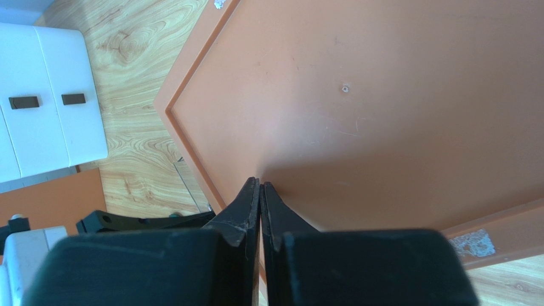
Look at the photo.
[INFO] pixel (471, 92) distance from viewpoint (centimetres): 9
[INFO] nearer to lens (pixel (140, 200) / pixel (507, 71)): pixel (507, 71)
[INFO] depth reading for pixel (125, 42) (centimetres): 46
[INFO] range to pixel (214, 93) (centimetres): 16
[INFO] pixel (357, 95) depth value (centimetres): 11
